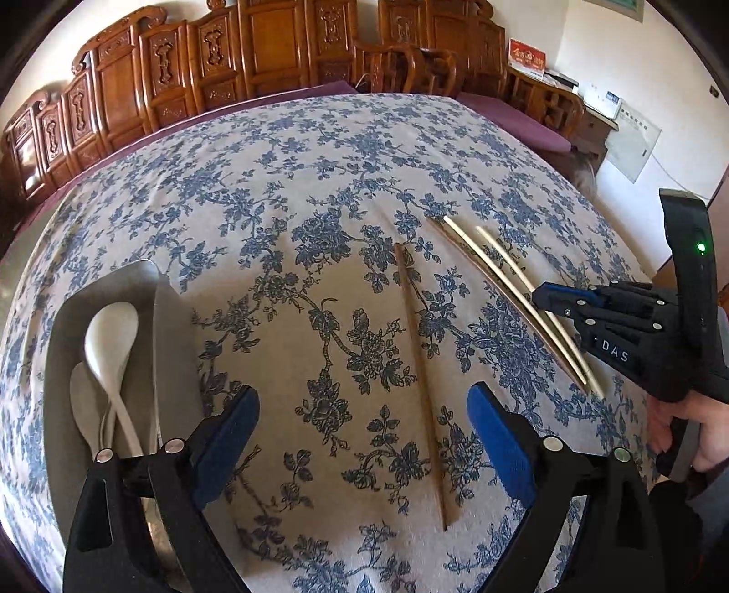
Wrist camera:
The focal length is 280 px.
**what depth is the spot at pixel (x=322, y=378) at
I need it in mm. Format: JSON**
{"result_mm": 167}

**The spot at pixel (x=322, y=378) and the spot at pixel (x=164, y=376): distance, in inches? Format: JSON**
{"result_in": 3.7}

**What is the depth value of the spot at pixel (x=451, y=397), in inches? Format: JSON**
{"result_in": 6.4}

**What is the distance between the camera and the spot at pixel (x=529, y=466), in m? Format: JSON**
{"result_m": 0.061}

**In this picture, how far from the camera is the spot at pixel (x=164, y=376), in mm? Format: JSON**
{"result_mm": 113}

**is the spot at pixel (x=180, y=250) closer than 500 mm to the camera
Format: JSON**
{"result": true}

